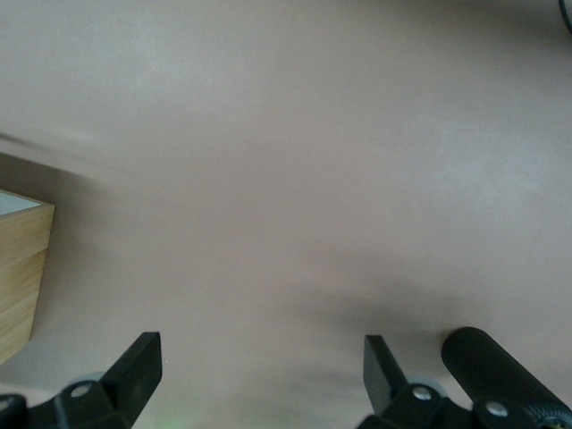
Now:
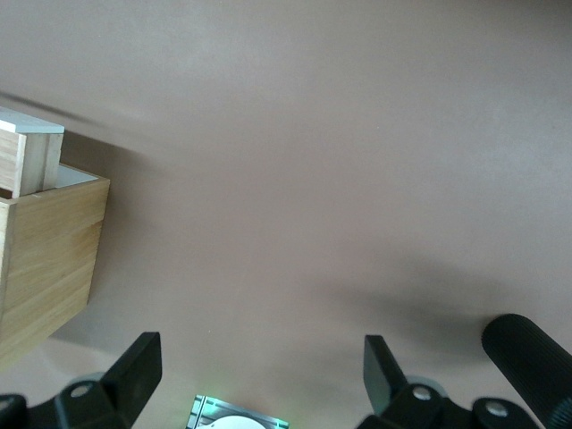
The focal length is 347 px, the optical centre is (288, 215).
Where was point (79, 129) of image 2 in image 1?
[19, 152]
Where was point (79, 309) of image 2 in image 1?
[19, 347]
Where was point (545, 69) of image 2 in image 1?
[485, 94]
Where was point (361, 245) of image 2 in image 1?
[320, 265]
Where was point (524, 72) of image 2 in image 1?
[466, 97]
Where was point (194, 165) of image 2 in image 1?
[146, 189]
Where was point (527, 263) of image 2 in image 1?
[479, 277]
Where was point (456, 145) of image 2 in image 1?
[408, 165]
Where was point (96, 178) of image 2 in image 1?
[38, 204]
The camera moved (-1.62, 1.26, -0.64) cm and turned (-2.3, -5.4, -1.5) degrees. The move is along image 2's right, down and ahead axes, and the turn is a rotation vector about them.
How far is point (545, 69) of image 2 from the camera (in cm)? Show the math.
In image 1: (485, 94)
Lens distortion: small
Corrected for the turn = (485, 94) rotated by (2.3, 5.4, 1.5) degrees = (538, 76)
Shift in x = 538 - 545 = -7 px, too small to triangulate
Depth by eye ≈ 49.8 cm
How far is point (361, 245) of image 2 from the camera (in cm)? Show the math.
In image 1: (320, 265)
Lens distortion: small
Corrected for the turn = (320, 265) rotated by (2.3, 5.4, 1.5) degrees = (352, 253)
Shift in x = 352 - 361 = -9 px, too small to triangulate
Depth by eye ≈ 57.9 cm
